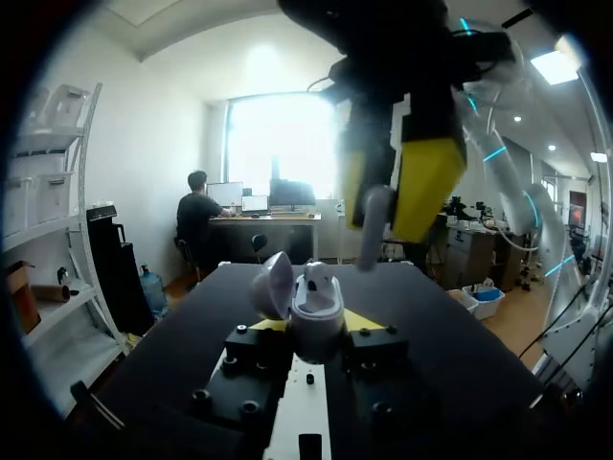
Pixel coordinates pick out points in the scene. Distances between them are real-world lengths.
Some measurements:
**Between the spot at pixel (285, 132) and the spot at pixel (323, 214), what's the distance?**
About 129 cm.

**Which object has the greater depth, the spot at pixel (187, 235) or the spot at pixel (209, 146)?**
The spot at pixel (209, 146).

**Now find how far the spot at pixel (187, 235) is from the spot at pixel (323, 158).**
About 197 cm.

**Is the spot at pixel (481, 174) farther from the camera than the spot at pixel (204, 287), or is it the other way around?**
The spot at pixel (481, 174).

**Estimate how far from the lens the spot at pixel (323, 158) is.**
About 264 cm.

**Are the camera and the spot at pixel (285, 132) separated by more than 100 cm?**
Yes.

